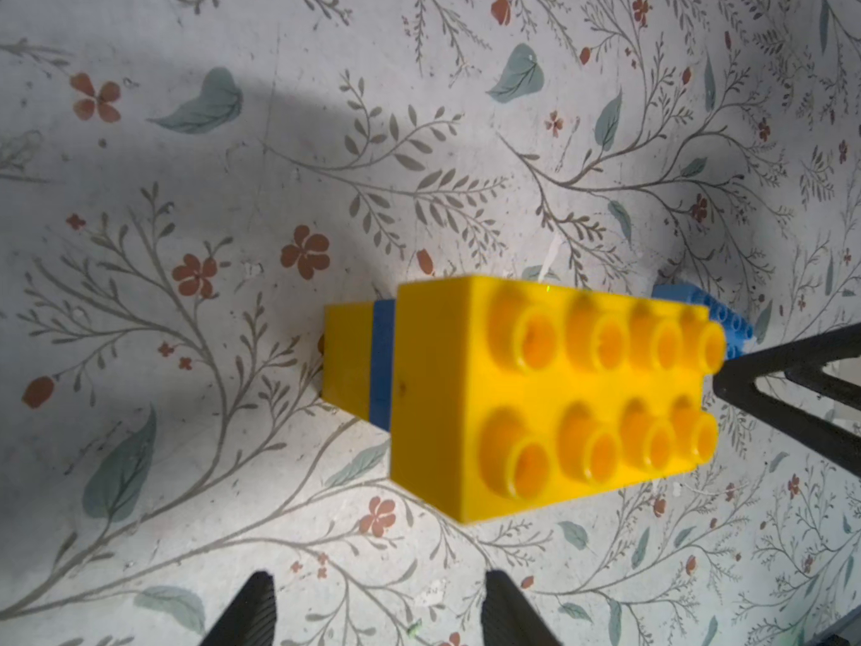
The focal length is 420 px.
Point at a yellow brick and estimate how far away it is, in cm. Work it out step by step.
Position in the image: (550, 381)
Edges: (552, 503), (562, 287)
Apparent size = sqrt((562 - 552)^2 + (503 - 287)^2) = 216 px
Real size: about 3.0 cm
Depth = focal length * real size / apparent size = 420 * 3.0 / 216 = 5.8 cm
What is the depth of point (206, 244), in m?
0.130
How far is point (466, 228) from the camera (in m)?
0.174
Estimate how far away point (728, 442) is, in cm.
28.1
